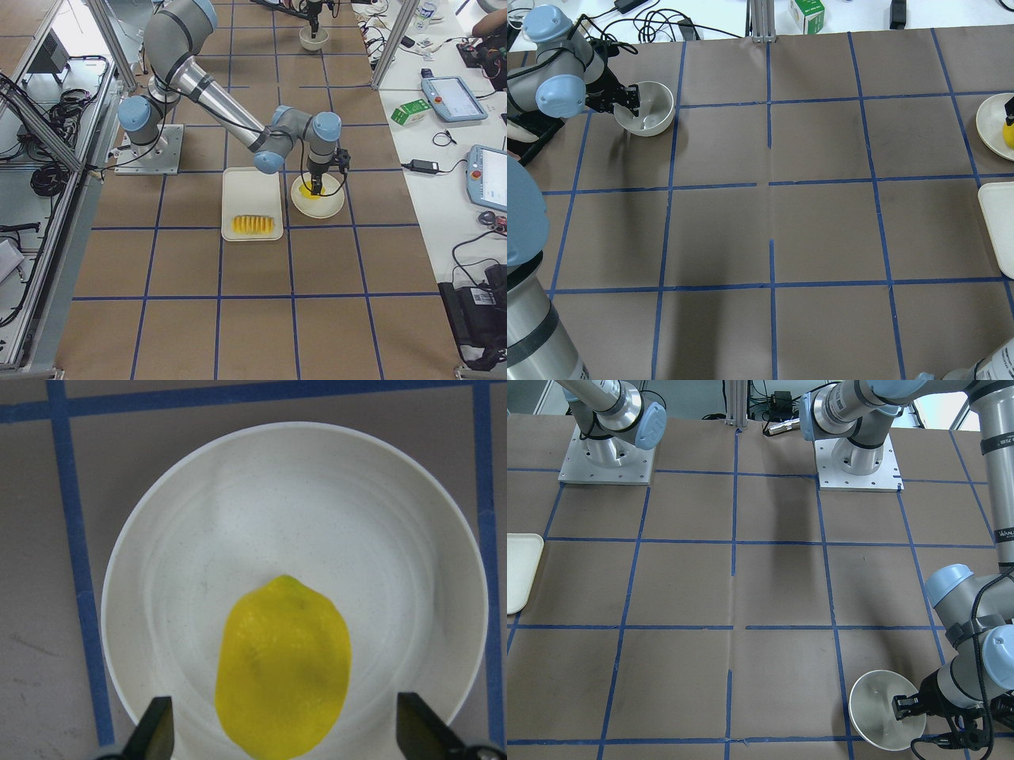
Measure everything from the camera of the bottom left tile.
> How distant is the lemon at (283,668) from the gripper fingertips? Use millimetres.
Close to 20 millimetres.
